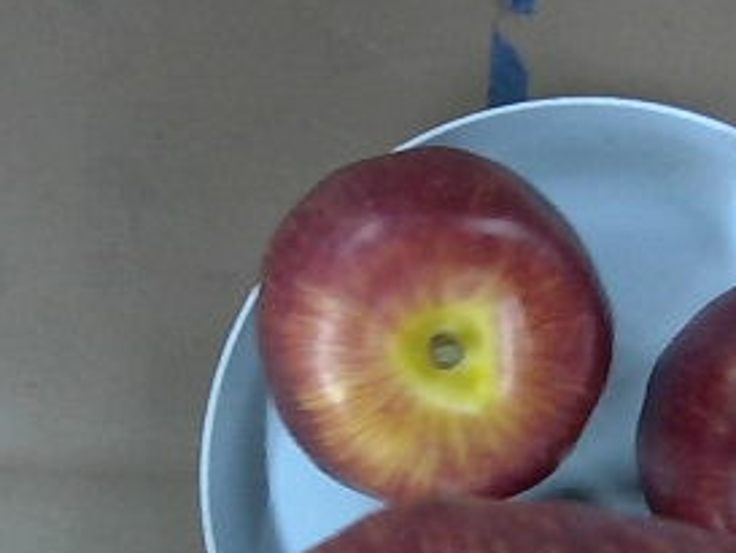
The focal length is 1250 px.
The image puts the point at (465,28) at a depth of 31 cm.
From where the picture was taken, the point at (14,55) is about 31 cm away.
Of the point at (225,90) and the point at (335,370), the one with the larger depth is the point at (225,90).
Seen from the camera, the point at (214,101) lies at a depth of 31 cm.
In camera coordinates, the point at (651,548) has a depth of 12 cm.
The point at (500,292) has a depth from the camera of 24 cm.
